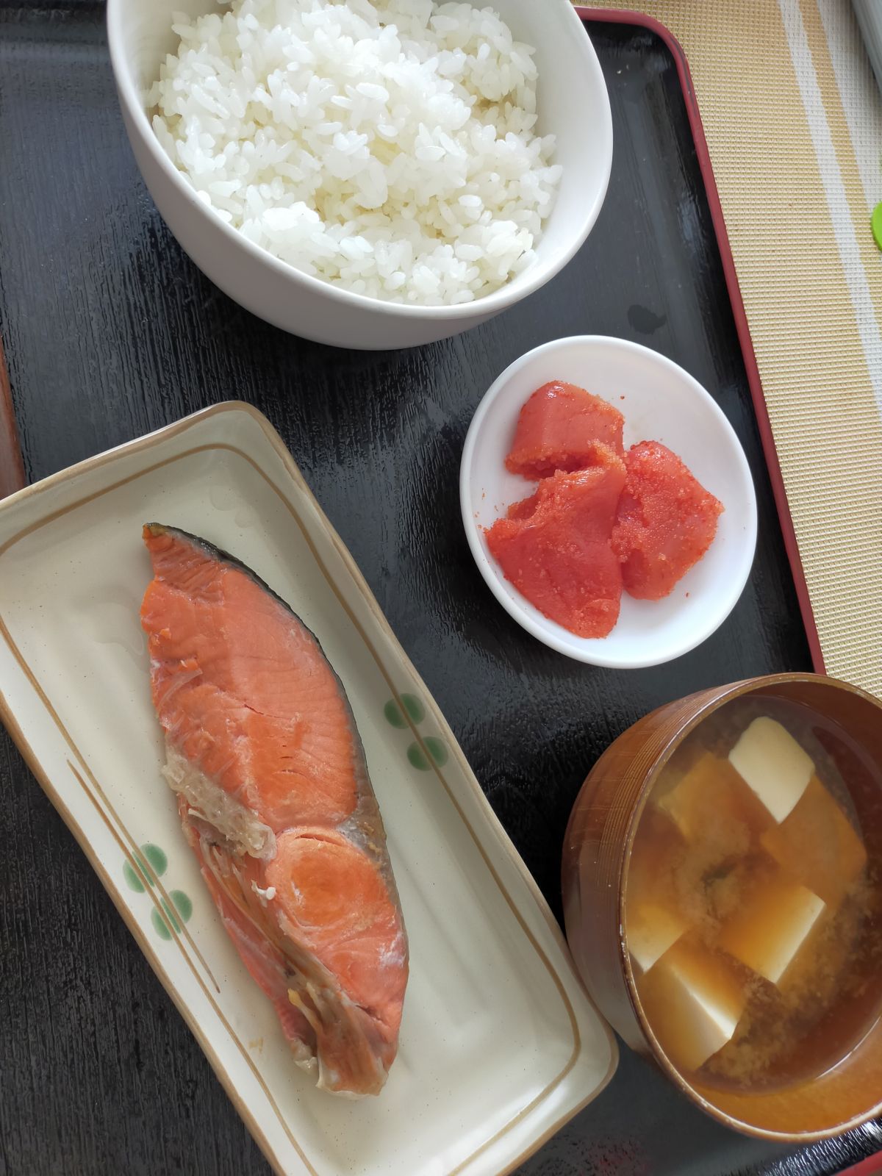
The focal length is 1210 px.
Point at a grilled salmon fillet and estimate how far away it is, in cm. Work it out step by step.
Location: (278, 805)
Edges: (174, 528), (376, 1093)
Span in pixels = sqrt((376 - 174)^2 + (1093 - 528)^2) = 600 px
Real span: about 15.1 cm
Distance = focal length * real span / span in pixels = 1210 * 15.1 / 600 = 30.5 cm
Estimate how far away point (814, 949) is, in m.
0.319
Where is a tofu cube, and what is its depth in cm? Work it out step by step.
Location: (692, 1003)
Edges: (688, 940), (695, 1069)
Span in pixels = sqrt((695 - 688)^2 + (1069 - 940)^2) = 129 px
Real span: about 3.3 cm
Distance = focal length * real span / span in pixels = 1210 * 3.3 / 129 = 31.0 cm
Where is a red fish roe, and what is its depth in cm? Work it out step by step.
Location: (567, 548)
Edges: (564, 626), (569, 473)
Span in pixels = sqrt((569 - 564)^2 + (626 - 473)^2) = 153 px
Real span: about 4.1 cm
Distance = focal length * real span / span in pixels = 1210 * 4.1 / 153 = 32.4 cm
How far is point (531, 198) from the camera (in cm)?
30.6
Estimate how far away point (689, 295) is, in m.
0.363
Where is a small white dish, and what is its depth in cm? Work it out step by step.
Location: (644, 420)
Edges: (550, 345), (693, 648)
Span in pixels = sqrt((693 - 550)^2 + (648 - 345)^2) = 335 px
Real span: about 9.4 cm
Distance = focal length * real span / span in pixels = 1210 * 9.4 / 335 = 34.0 cm
